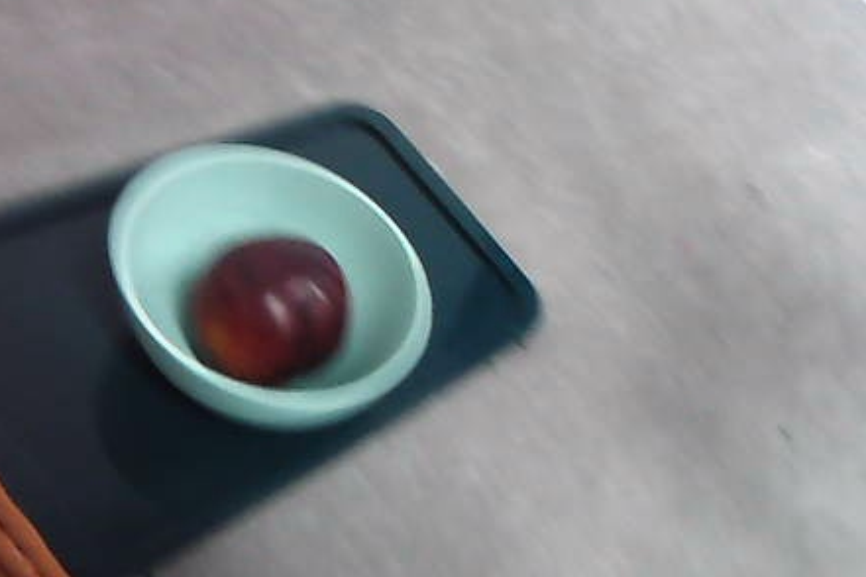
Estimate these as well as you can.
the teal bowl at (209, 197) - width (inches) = 5.0
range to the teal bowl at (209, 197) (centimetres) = 38.1
